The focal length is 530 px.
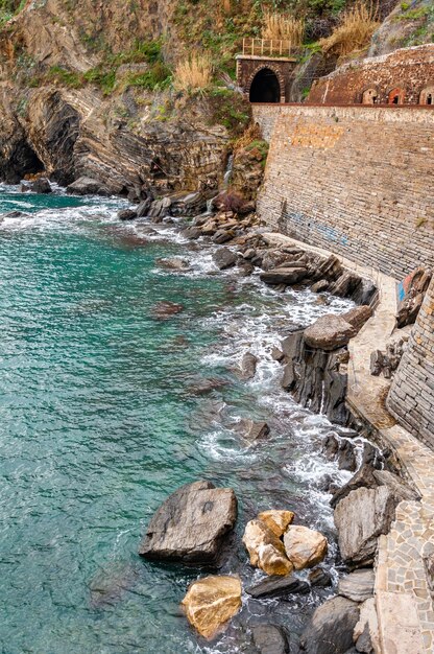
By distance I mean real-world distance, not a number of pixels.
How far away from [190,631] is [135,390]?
8.33 m

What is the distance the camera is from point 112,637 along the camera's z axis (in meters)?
9.62

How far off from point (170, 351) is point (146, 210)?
21.4 metres

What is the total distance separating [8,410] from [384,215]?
16841 mm

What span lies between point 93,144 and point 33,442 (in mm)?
34994

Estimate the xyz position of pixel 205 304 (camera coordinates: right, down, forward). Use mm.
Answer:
(-522, -975, 23250)

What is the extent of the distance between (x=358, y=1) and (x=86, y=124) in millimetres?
22978

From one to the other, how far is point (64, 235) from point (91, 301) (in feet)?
38.8

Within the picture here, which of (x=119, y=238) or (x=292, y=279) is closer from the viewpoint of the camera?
(x=292, y=279)

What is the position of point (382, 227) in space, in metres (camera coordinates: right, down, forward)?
(7.16, -4.31, 23.14)

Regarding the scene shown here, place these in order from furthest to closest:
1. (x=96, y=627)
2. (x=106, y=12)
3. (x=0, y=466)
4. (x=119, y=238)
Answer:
(x=106, y=12) → (x=119, y=238) → (x=0, y=466) → (x=96, y=627)

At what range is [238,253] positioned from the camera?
2891 centimetres

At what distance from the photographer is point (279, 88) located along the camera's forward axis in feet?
131

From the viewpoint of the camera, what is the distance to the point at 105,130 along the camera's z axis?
1692 inches

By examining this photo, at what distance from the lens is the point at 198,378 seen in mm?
17547

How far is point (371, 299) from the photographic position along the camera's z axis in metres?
21.7

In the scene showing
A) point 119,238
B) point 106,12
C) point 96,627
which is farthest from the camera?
point 106,12

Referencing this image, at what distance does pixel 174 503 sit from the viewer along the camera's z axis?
40.2ft

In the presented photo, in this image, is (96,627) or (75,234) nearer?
(96,627)

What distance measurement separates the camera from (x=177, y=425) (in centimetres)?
1526

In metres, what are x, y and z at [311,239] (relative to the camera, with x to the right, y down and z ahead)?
(4.97, -4.58, 28.12)

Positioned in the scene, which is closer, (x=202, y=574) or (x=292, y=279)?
(x=202, y=574)

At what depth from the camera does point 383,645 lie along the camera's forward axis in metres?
8.33
